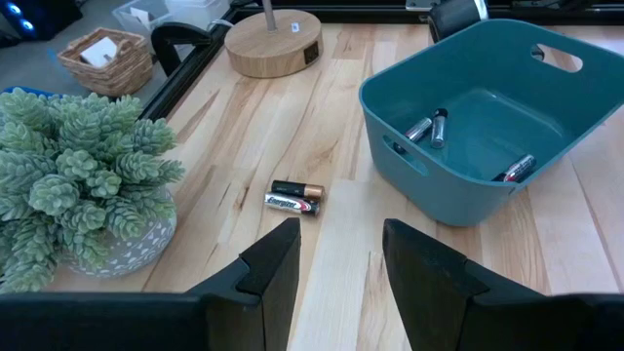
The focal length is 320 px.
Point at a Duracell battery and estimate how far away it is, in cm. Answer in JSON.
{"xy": [310, 191], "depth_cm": 28.4}
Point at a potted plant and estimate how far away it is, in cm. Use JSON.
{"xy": [88, 208], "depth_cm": 18.0}
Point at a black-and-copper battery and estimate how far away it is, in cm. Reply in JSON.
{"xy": [519, 171], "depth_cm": 27.3}
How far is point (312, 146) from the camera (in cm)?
33.6
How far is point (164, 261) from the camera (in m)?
0.267
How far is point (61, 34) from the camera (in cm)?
267.3
